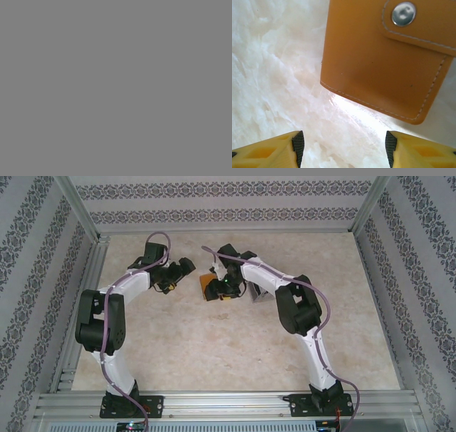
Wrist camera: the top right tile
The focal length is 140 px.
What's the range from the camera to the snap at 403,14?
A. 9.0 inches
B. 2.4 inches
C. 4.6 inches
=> B
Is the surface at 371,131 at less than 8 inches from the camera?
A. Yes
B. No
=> A
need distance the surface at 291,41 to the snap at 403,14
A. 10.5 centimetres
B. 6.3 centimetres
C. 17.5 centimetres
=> A
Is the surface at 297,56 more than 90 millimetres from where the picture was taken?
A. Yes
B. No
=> A
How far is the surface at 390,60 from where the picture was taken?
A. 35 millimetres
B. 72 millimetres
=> B
